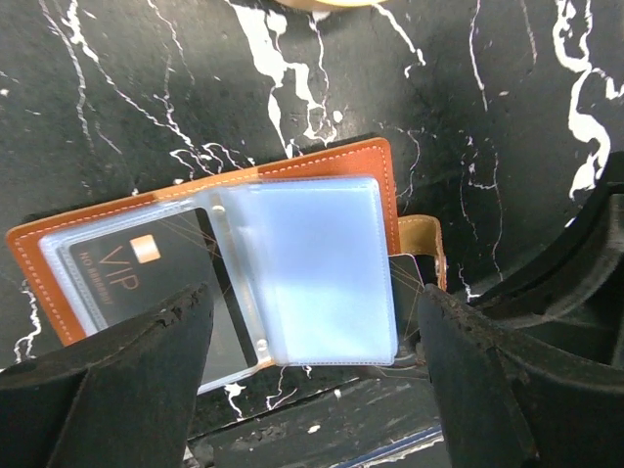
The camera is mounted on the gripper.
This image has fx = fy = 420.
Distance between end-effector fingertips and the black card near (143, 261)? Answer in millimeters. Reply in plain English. About 73 mm from the black card near (143, 261).
